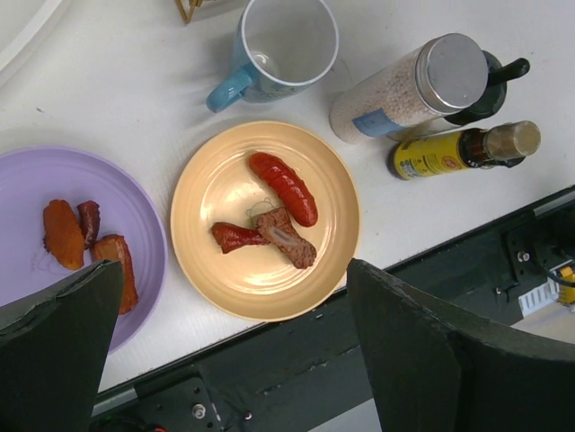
Seen from the camera, in which direction would pushing the blue mug sideways first bring it nearer to the yellow-labelled bottle seen at x=468, y=148: right or left? right
If the yellow-labelled bottle seen at x=468, y=148 started tipping sideways toward the blue mug, which side of the yellow-labelled bottle seen at x=468, y=148, left or right as the camera sees it, would need a brace? left
